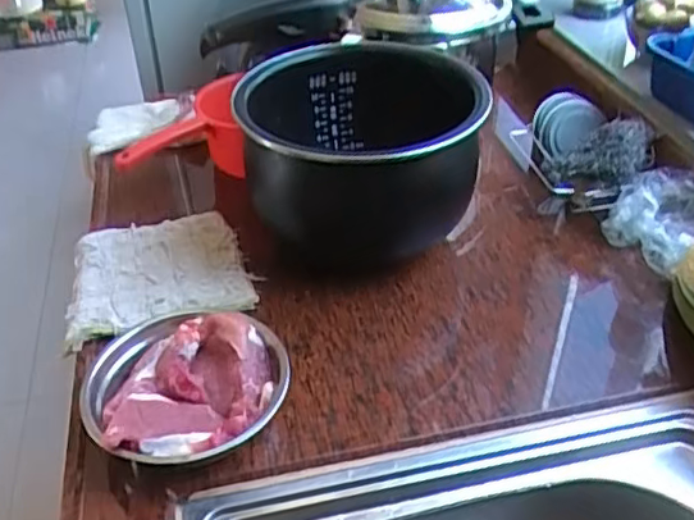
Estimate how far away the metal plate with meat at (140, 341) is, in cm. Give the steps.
Endpoints: (80, 387), (289, 387)
Physical size ≈ 15.5 cm
Size in pixels = 289 - 80 = 209 px
Focal length ≈ 720 px
Depth = focal length * physical size / size in pixels = 720 * 15.5 / 209 = 53.4 cm
